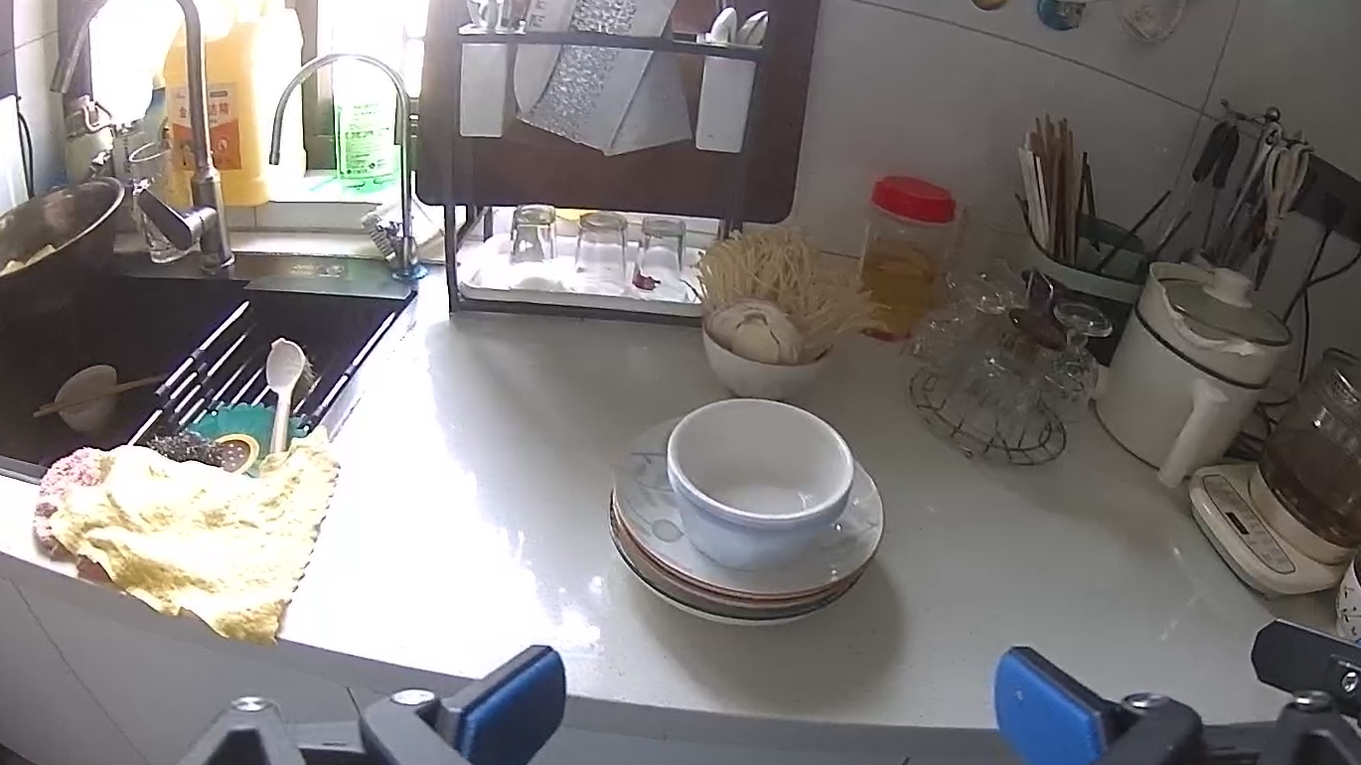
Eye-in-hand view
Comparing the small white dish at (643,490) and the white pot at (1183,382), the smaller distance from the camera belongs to the small white dish.
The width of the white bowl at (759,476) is 11.9 centimetres.
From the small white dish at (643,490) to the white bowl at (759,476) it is 8.3 centimetres.
